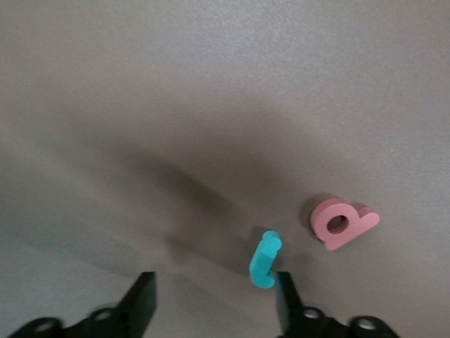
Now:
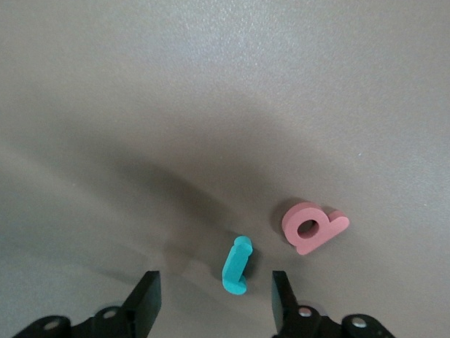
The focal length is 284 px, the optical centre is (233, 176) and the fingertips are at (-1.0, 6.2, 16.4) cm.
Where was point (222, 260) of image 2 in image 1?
[248, 255]
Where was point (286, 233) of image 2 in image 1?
[315, 228]
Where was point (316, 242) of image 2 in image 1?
[345, 238]
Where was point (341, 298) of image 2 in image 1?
[368, 295]
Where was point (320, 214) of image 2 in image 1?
[350, 210]
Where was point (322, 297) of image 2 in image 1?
[348, 294]
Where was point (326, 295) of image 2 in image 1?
[352, 292]
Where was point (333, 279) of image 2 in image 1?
[360, 276]
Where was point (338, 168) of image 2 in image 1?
[369, 164]
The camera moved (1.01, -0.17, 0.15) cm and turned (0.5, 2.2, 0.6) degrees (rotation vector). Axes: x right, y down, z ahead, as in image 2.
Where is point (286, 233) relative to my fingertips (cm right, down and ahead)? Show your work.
In image 1: (315, 228)
Lens distortion: small
Corrected for the turn = (315, 228) rotated by (-0.5, -2.2, -0.6) degrees = (304, 229)
Disparity in x = 304 - 286 = 18 px
Pixels from centre = 304 - 233 = 71 px
Depth = (focal length * move right - pixels from centre * move ahead) / disparity = (284 * 1.01 - 71 * 0.15) / 18 = (286.84 - 10.65) / 18 = 276.19 / 18 = 15.3 cm
Right of the camera = (x - centre x) * depth / focal length = (286 - 233) * 15.3 / 284 = 2.9 cm
Down from the camera = (y - centre y) * depth / focal length = (233 - 176) * 15.3 / 284 = 3.1 cm
From the fingertips = (right, down, depth) - fingertips = (2.9, 3.1, 15.3) - (-1.0, 6.2, 16.4) = (3.9, -3.1, -1.1) cm
Would the fingertips close on that exact spot? no
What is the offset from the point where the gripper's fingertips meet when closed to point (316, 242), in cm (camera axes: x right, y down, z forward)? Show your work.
In image 1: (345, 238)
Lens distortion: small
Corrected for the turn = (345, 238) rotated by (-0.5, -2.2, -0.6) degrees = (333, 239)
Disparity in x = 333 - 316 = 17 px
Pixels from centre = 333 - 233 = 100 px
Depth = (focal length * move right - pixels from centre * move ahead) / disparity = (284 * 1.01 - 100 * 0.15) / 17 = (286.84 - 15) / 17 = 271.84 / 17 = 16.0 cm
Right of the camera = (x - centre x) * depth / focal length = (316 - 233) * 16.0 / 284 = 4.7 cm
Down from the camera = (y - centre y) * depth / focal length = (242 - 176) * 16.0 / 284 = 3.7 cm
From the fingertips = (right, down, depth) - fingertips = (4.7, 3.7, 16.0) - (-1.0, 6.2, 16.4) = (5.7, -2.5, -0.4) cm
Would the fingertips close on that exact spot? no
